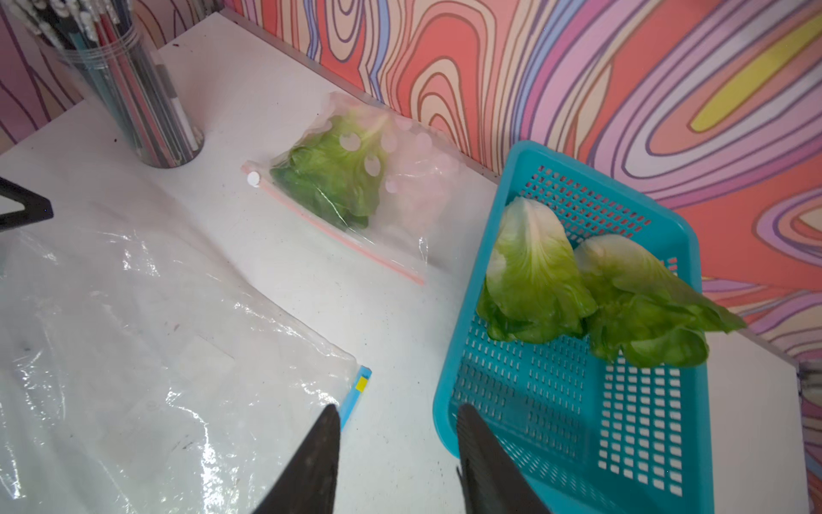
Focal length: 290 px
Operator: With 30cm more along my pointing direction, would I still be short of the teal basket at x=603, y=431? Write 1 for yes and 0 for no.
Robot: 0
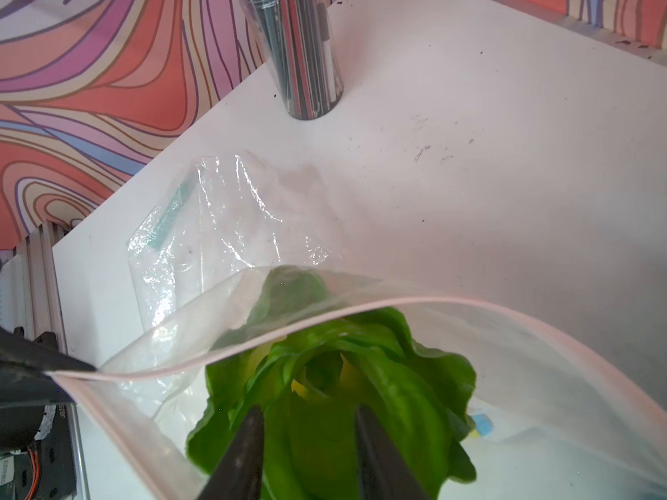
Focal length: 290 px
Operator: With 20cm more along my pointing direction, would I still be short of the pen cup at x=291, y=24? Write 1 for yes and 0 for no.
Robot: 1
